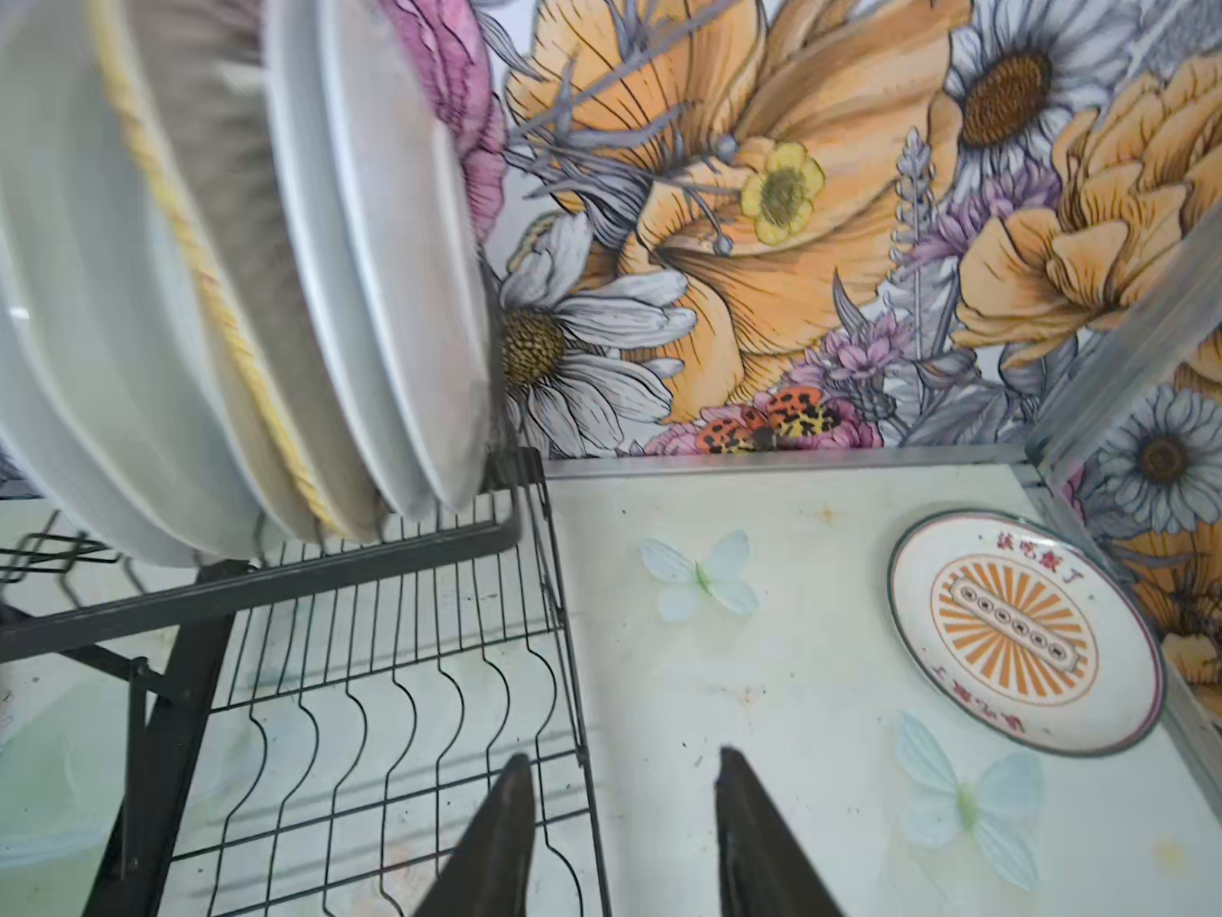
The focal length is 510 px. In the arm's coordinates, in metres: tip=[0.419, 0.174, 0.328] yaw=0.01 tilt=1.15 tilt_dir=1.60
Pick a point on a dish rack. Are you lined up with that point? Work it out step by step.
Dish rack: at (360, 676)
Spot straight below the gripper: (636, 891)
Gap right in the image: about -0.212 m
Gap up in the image: about 0.128 m
Image right, in the arm's axes = (cos(yaw), sin(yaw)) = (cos(0.01), sin(0.01)) = (1.000, 0.010)
Image up, in the arm's axes = (-sin(yaw), cos(yaw)) = (-0.010, 1.000)
Move = gap right * image right + gap up * image up = -0.212 * (1.000, 0.010) + 0.128 * (-0.010, 1.000) = (-0.213, 0.126) m
Goal = tip + move = (0.419, 0.174) + (-0.213, 0.126) = (0.206, 0.300) m
Distance to move = sqrt((-0.213)^2 + 0.126^2) = 0.247 m
Lined up (within 0.02 m)? 0.247 >= 0.02, so no
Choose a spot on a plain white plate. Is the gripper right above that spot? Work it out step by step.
Plain white plate: at (289, 33)
Spot straight below the gripper: (636, 891)
Gap right in the image: about -0.085 m
Gap up in the image: about 0.158 m
Image right, in the arm's axes = (cos(yaw), sin(yaw)) = (cos(0.01), sin(0.01)) = (1.000, 0.010)
Image up, in the arm's axes = (-sin(yaw), cos(yaw)) = (-0.010, 1.000)
Move = gap right * image right + gap up * image up = -0.085 * (1.000, 0.010) + 0.158 * (-0.010, 1.000) = (-0.087, 0.157) m
Goal = tip + move = (0.419, 0.174) + (-0.087, 0.157) = (0.332, 0.331) m
Distance to move = sqrt((-0.087)^2 + 0.157^2) = 0.179 m
Lined up (within 0.02 m)? 0.179 >= 0.02, so no
